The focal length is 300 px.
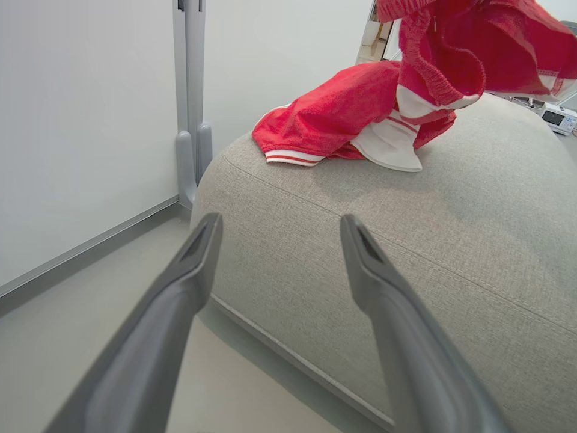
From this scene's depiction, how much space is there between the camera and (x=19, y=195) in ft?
1.32

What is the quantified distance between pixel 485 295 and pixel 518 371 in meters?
0.07

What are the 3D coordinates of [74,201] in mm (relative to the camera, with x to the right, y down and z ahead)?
(-371, -25, 483)

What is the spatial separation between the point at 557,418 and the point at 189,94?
720mm

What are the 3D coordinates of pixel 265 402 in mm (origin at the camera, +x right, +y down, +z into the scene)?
(-34, 288, 455)

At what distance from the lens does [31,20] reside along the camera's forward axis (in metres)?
0.33

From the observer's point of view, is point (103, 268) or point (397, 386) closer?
point (397, 386)

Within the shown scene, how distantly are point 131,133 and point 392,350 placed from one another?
584 millimetres

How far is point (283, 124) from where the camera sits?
0.37 metres

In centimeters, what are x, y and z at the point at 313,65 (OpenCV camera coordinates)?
(9.0, -53.2, 101.4)

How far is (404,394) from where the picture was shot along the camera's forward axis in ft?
0.21

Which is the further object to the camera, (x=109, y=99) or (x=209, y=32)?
(x=209, y=32)

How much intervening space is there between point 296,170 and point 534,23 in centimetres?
25.2

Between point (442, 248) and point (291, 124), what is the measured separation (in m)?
0.21

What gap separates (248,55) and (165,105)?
27.1 centimetres

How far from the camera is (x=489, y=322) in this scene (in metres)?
0.27

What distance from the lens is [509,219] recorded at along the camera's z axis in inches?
12.50

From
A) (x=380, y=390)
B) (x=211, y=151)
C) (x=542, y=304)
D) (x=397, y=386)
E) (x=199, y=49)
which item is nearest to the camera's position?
(x=397, y=386)

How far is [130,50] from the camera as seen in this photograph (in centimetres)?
45.3

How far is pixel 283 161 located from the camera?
350 mm

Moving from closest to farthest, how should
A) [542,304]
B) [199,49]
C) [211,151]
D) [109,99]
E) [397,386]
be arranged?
[397,386] → [542,304] → [109,99] → [199,49] → [211,151]

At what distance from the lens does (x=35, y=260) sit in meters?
0.46

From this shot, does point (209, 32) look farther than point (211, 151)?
No
